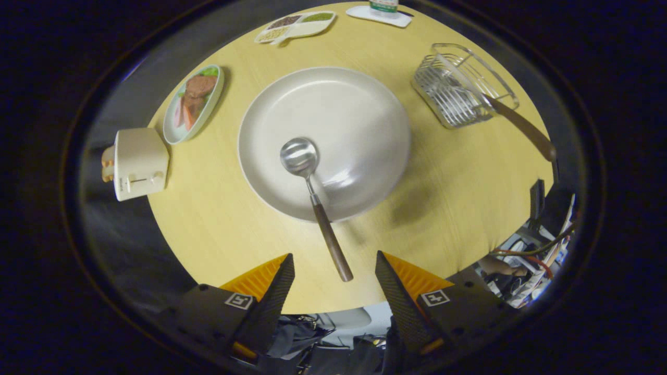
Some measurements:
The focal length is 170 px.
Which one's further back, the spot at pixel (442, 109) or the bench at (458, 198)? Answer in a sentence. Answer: Of the spot at pixel (442, 109) and the bench at (458, 198), the one sitting further away is the bench at (458, 198).
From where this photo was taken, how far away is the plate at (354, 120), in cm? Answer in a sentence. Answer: Relative to the camera, the plate at (354, 120) sits at a depth of 17.8 centimetres.
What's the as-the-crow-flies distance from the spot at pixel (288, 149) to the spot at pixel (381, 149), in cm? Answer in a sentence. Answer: Taking depth into account, the spot at pixel (288, 149) and the spot at pixel (381, 149) are 10.7 centimetres apart.
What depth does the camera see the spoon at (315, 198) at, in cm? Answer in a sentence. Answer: The camera sees the spoon at (315, 198) at a depth of 18.1 centimetres.
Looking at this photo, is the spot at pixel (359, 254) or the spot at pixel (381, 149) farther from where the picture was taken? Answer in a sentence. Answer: In this photo, of the spot at pixel (359, 254) and the spot at pixel (381, 149), the more distant one is the spot at pixel (359, 254).
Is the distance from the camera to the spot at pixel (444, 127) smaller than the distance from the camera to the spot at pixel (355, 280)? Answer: Yep.
